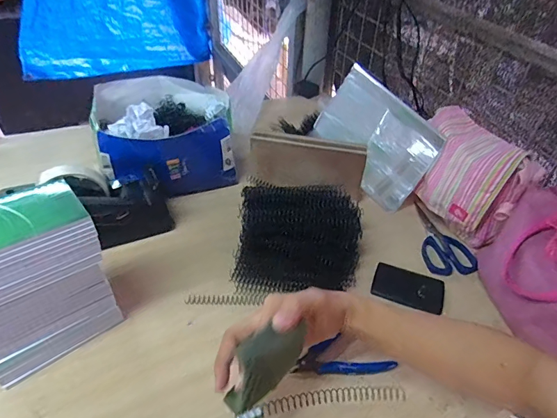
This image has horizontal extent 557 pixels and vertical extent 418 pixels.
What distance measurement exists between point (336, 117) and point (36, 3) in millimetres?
1376

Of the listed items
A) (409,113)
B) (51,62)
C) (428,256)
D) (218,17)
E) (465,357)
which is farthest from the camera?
(218,17)

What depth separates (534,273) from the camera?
495 mm

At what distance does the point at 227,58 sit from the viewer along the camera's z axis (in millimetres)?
1998

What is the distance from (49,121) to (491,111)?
2379mm

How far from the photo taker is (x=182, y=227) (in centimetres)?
65.1

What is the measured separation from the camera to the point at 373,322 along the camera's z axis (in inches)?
15.68

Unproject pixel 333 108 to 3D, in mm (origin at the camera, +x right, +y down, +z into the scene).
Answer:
(118, -213, 823)

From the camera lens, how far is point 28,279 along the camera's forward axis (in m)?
0.403

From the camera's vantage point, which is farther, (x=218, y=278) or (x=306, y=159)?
(x=306, y=159)

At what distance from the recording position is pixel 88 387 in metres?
0.454

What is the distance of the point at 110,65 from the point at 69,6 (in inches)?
10.60

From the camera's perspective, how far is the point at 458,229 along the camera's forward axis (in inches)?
25.81

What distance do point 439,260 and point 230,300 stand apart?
1.117 ft

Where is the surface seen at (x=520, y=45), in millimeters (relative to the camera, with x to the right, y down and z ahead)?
(387, -261, 592)

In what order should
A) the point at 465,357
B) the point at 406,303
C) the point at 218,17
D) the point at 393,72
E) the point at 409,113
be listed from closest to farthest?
1. the point at 465,357
2. the point at 406,303
3. the point at 409,113
4. the point at 393,72
5. the point at 218,17

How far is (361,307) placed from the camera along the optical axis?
39.9cm

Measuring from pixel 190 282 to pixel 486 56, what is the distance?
0.617 meters

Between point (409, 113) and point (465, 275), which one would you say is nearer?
point (465, 275)

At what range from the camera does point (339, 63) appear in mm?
1102

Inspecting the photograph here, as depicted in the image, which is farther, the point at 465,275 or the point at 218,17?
the point at 218,17

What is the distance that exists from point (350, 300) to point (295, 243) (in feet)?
0.617

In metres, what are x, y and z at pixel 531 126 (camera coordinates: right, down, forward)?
(0.423, -0.139, 0.618)
